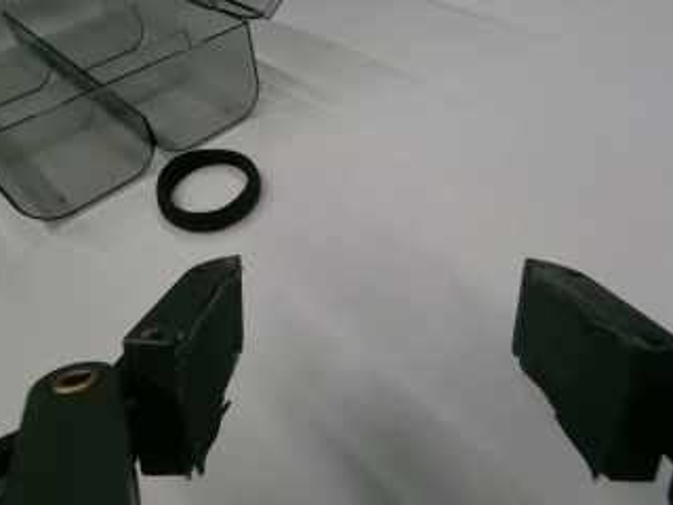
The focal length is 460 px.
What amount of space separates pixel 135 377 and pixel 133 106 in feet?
0.503

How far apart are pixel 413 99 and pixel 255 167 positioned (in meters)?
0.093

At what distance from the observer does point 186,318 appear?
72mm

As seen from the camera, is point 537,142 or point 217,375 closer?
point 217,375

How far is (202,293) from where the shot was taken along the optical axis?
81 millimetres

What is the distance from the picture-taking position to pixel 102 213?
19.2cm

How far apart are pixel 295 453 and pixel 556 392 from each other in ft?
0.237

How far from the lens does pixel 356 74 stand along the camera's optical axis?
25.6 centimetres

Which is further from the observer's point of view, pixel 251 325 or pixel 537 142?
pixel 537 142

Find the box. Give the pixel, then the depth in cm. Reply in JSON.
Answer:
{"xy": [99, 114], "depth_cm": 17.8}

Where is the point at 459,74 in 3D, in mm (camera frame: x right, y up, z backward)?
(67, 98, -250)

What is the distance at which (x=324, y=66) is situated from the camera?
26.4 cm

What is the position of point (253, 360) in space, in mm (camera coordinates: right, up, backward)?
(-26, -34, -144)

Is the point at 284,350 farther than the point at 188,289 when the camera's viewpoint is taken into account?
Yes

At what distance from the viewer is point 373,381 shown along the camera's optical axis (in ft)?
0.450

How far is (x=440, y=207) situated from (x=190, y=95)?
119mm

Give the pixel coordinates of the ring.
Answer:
[209,188]

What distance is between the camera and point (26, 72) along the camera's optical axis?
0.271 m

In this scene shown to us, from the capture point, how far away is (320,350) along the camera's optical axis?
0.475ft
